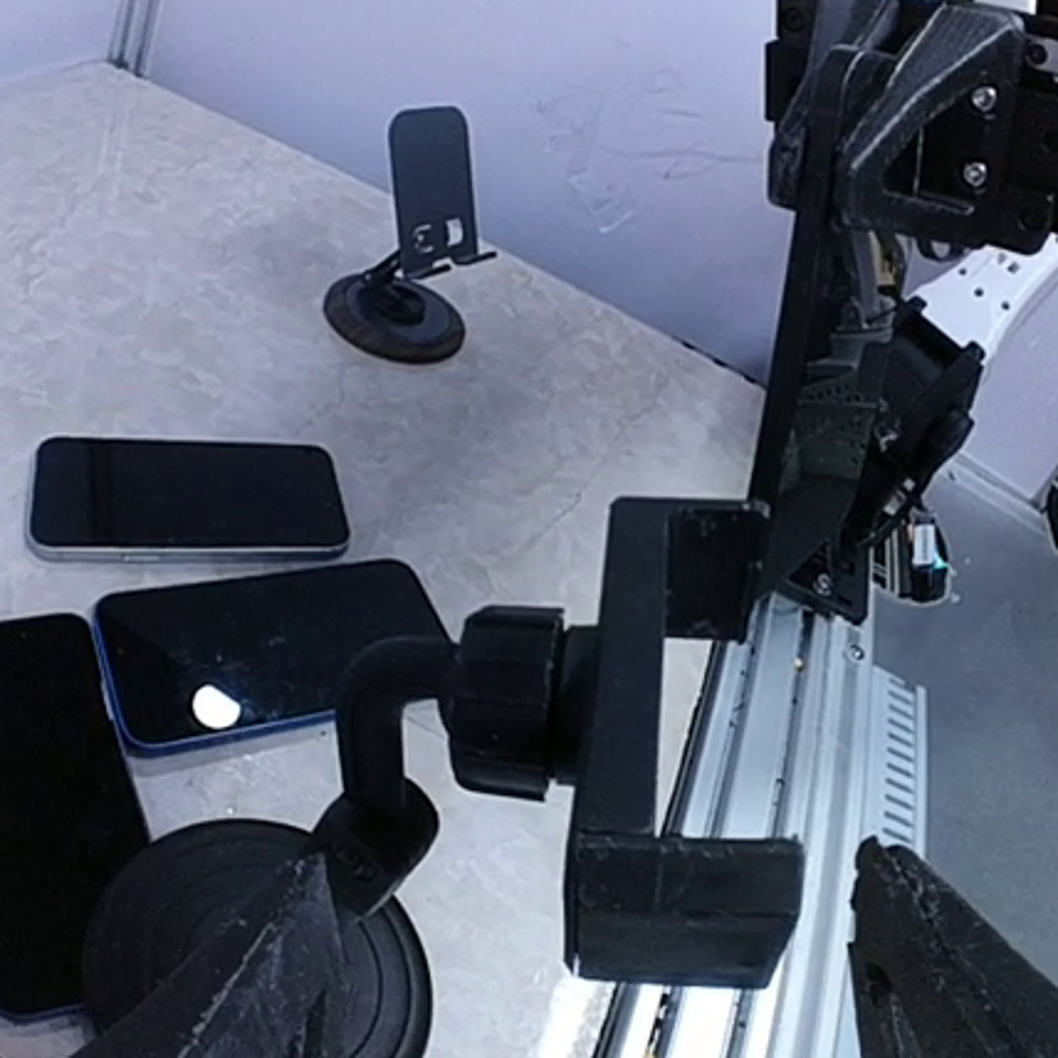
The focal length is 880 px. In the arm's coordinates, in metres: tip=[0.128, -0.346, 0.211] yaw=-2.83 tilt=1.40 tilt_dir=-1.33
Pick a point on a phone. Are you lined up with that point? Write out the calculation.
Phone: at (43, 816)
Where the gripper would land, going straight down: (596, 898)
Offset right in the picture ≈ -0.115 m
Offset up in the picture ≈ 0.074 m
Picture right, in the arm's axes = (cos(yaw), sin(yaw)) = (cos(-2.83), sin(-2.83)) = (-0.952, -0.307)
Picture up, in the arm's axes = (-sin(yaw), cos(yaw)) = (0.307, -0.952)
Move = offset right · picture right + offset up · picture up = -0.115 · (-0.952, -0.307) + 0.074 · (0.307, -0.952) = (0.132, -0.035) m
Goal = tip + move = (0.128, -0.346) + (0.132, -0.035) = (0.260, -0.381) m
Length of the move = √(0.132² + (-0.035)²) = 0.137 m
Lined up (within 0.02 m)? 0.137 ≥ 0.02, so no
